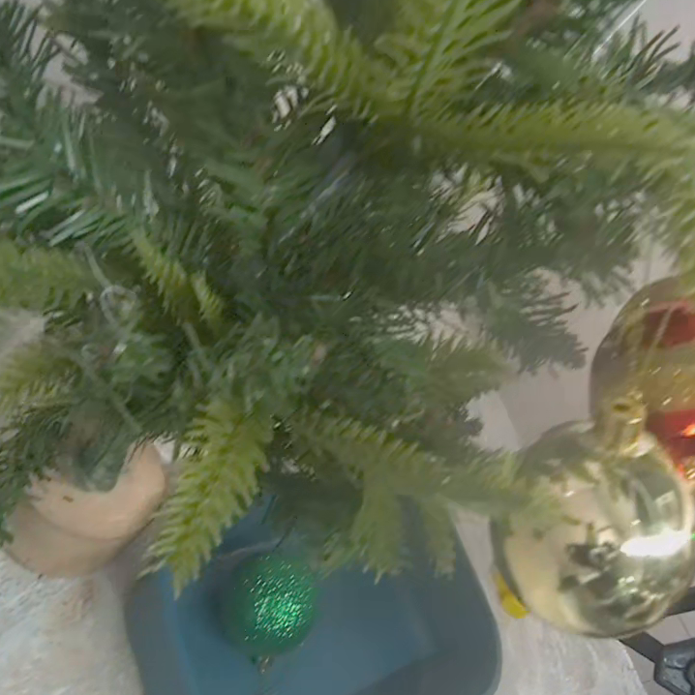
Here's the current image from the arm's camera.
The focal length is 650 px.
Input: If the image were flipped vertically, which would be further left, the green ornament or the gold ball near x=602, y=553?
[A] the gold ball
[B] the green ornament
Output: B
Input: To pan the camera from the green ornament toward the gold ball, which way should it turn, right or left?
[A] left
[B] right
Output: B
